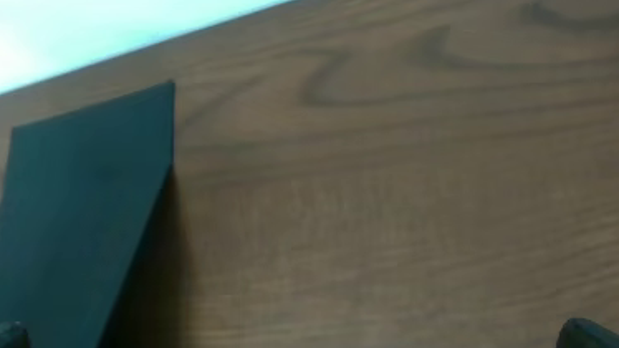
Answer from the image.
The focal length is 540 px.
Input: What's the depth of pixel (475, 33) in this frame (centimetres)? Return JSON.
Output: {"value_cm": 38.5}
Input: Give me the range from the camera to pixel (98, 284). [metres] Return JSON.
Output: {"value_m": 0.373}
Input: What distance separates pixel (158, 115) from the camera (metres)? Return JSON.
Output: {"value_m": 0.472}
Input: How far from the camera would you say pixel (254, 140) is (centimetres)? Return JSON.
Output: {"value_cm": 42.7}
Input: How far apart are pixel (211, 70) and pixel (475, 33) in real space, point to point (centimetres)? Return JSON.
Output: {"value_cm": 22.0}
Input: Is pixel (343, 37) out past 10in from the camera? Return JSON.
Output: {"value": true}
